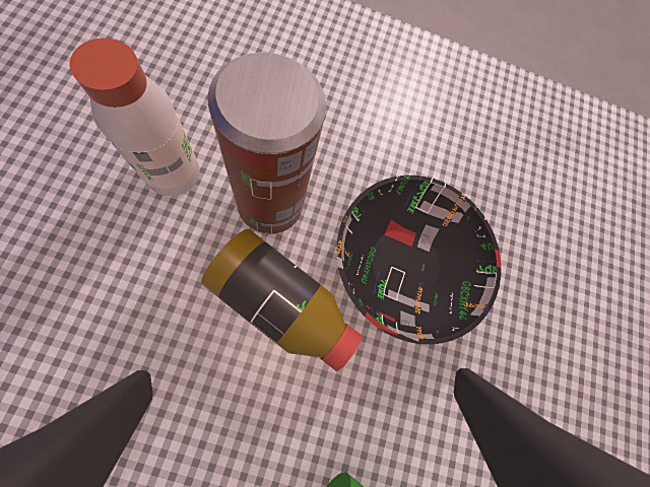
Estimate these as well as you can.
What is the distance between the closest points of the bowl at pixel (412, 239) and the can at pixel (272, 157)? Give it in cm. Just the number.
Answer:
3.1
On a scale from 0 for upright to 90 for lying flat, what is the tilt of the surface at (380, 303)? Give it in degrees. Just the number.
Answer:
51
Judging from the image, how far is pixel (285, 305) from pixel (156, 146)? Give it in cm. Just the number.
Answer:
12.4
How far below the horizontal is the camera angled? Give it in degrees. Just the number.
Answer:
73
